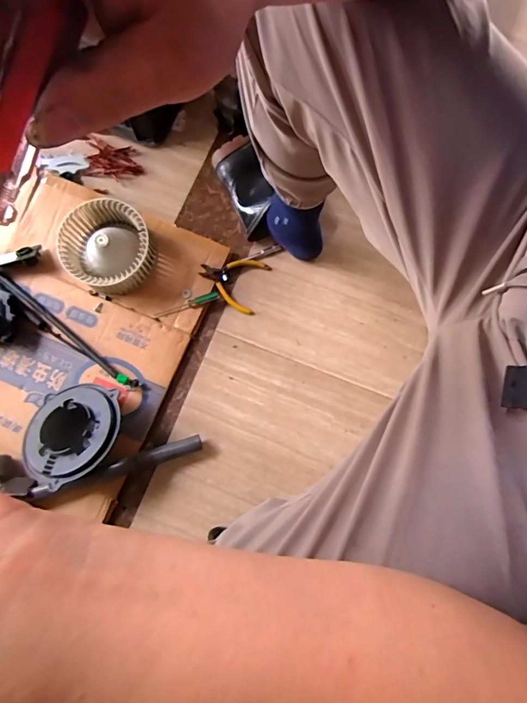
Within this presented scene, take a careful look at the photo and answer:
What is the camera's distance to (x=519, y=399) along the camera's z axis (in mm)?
296

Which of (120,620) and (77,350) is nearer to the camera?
(120,620)

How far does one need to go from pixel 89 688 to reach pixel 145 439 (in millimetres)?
583

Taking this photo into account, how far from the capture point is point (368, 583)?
0.566 ft

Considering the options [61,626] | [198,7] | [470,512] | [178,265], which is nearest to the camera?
[61,626]

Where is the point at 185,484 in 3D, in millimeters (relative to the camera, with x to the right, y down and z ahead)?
(-129, 219, 676)

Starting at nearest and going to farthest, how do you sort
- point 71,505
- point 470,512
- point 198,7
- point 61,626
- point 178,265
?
point 61,626, point 198,7, point 470,512, point 71,505, point 178,265

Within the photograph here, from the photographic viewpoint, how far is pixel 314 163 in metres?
0.474

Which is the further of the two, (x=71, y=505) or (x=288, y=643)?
(x=71, y=505)

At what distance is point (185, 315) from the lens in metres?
0.710

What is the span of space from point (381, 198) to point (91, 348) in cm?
53.4

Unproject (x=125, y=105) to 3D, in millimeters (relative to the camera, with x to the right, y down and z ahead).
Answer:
(-51, -91, 152)

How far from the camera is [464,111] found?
32.3 centimetres

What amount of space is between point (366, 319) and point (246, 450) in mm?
308

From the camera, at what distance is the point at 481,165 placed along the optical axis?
33.8 cm

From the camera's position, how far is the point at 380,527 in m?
0.239

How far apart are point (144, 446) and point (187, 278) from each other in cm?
29.8

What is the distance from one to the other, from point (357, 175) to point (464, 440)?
0.815 ft

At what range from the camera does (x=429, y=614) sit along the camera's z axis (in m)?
0.162

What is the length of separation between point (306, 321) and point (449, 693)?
0.615 meters

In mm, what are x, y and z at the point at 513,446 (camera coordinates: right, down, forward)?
(177, 67, 291)

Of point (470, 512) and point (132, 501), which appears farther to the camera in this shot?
point (132, 501)

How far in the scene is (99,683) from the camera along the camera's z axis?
0.393 feet
